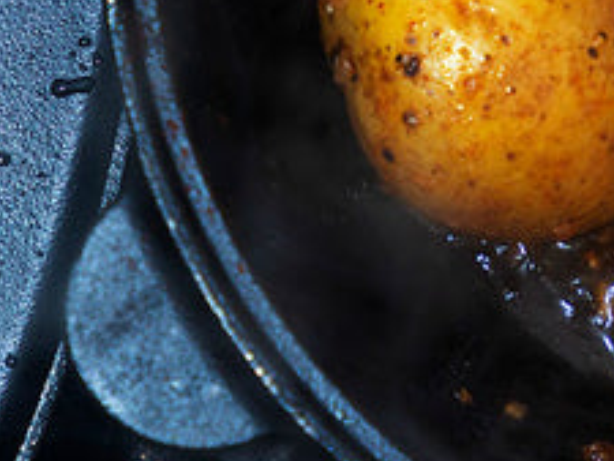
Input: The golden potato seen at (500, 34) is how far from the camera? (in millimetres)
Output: 311 millimeters
